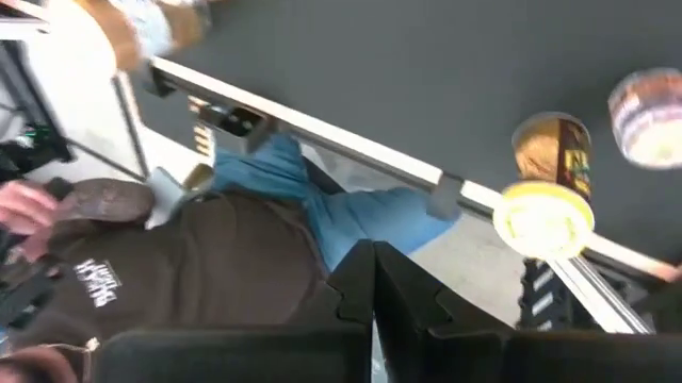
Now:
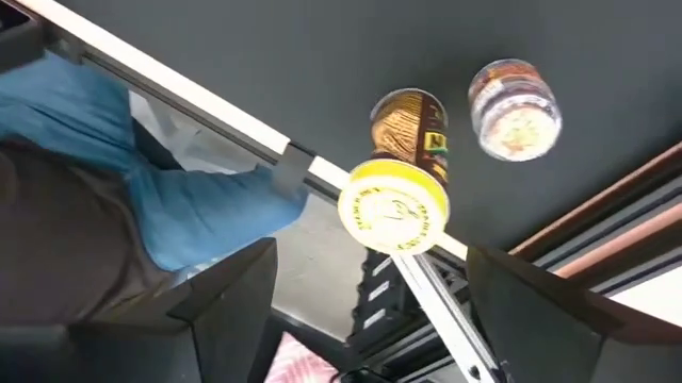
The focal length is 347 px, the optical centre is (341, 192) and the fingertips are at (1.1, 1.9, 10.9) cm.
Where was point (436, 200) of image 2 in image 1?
[580, 212]
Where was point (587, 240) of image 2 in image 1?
out of view
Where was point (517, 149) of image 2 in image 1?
[661, 157]
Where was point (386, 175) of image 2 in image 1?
[532, 194]
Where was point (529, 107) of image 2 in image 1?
[671, 119]
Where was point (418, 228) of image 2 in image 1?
[566, 237]
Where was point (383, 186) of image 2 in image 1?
[530, 204]
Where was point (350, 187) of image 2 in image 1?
[501, 206]
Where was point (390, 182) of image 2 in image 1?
[537, 200]
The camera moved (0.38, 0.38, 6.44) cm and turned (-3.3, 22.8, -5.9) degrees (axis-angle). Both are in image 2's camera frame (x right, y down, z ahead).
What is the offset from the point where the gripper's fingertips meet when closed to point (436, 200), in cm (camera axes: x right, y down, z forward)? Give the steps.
In image 1: (580, 212)
Lens distortion: small, but the parallax is too slight for a reliable depth
Depth by eye ≈ 14.6 cm
Right of the camera = (x - centre x) · depth / focal length = (436 - 341) · 14.6 / 347 = 4.0 cm
Down from the camera = (y - centre y) · depth / focal length = (200 - 192) · 14.6 / 347 = 0.3 cm
Offset = (right, down, depth) - fingertips = (4.0, 0.3, 14.6) - (1.1, 1.9, 10.9) = (2.9, -1.6, 3.7) cm
Between the fingers? no
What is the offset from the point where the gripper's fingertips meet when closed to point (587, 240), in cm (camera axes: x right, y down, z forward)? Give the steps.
In image 1: out of view, so can't triangulate
Depth by eye ≈ 24.8 cm
Right of the camera ≈ 17.8 cm
Down from the camera ≈ 3.5 cm
Offset = (right, down, depth) - fingertips = (17.8, 3.5, 24.8) - (1.1, 1.9, 10.9) = (16.7, 1.6, 13.9) cm
Between the fingers? no
